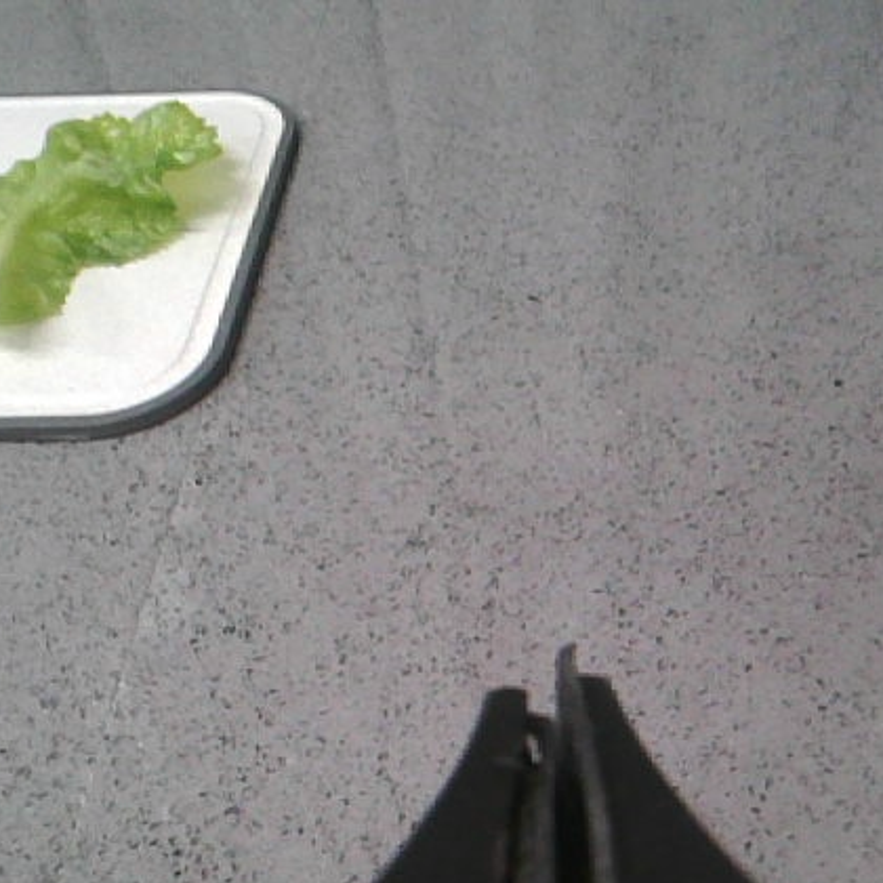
From the camera's view, to sweep the lettuce away from the gripper, do you sweep to the left?
Answer: yes
Is the lettuce closer to the image's right edge than to its left edge?
Answer: no
Would someone who claims the cutting board at (144, 335) lies left of the image centre be mistaken?
Answer: no
